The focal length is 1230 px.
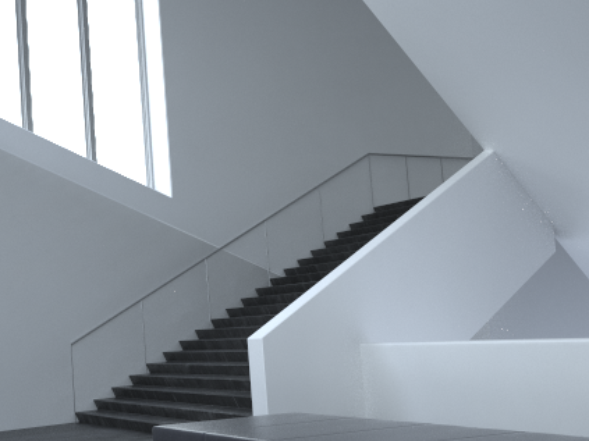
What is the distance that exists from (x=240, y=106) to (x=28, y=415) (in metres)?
7.25

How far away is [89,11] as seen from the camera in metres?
21.7

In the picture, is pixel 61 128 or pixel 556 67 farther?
pixel 61 128

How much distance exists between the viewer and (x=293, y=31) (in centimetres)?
2437

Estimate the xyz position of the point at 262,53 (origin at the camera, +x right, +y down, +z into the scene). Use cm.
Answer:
(-62, -321, 2373)

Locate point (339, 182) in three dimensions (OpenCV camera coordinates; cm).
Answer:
(87, -75, 2479)

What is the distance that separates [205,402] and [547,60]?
21.3ft

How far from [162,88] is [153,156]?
48.9 inches

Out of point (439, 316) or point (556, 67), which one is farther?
point (439, 316)

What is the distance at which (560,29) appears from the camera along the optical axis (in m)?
14.1

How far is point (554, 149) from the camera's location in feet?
56.3

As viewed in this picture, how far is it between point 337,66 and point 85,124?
6.06 m

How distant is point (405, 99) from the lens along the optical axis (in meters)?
26.5

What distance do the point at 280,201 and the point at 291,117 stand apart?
170 cm

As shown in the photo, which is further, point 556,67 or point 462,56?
point 462,56

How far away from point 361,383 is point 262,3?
10.6 metres

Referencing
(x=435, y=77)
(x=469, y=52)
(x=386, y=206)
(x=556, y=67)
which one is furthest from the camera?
(x=386, y=206)

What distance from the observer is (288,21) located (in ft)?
79.8

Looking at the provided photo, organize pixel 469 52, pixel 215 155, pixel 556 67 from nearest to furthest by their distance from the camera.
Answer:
pixel 556 67 → pixel 469 52 → pixel 215 155

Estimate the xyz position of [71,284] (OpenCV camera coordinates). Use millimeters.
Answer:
(-3664, 1060, 20126)

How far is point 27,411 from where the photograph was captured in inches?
760

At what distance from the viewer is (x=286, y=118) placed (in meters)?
24.0

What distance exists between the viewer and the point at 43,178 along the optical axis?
19962mm
